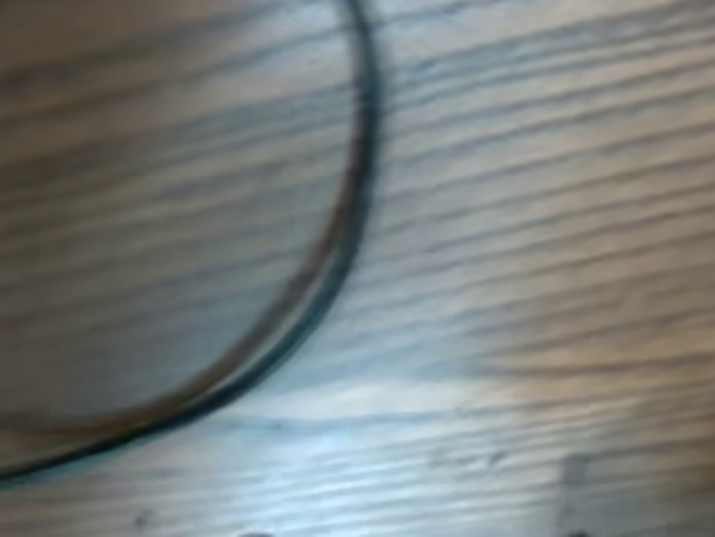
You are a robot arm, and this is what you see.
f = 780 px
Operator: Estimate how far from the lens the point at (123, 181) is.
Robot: It's about 18.0 cm away.
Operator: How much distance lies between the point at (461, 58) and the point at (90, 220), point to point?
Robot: Estimated: 9.1 cm.
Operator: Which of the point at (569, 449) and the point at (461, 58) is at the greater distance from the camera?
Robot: The point at (569, 449) is further away.
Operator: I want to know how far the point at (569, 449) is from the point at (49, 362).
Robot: The distance is about 14.4 cm.
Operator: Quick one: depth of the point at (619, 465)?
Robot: It's roughly 23.3 cm from the lens.
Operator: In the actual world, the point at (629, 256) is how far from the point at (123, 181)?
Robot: About 12.8 cm apart.
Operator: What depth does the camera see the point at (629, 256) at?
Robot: Somewhere near 20.5 cm.
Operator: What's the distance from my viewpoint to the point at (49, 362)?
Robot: 19.4 cm.
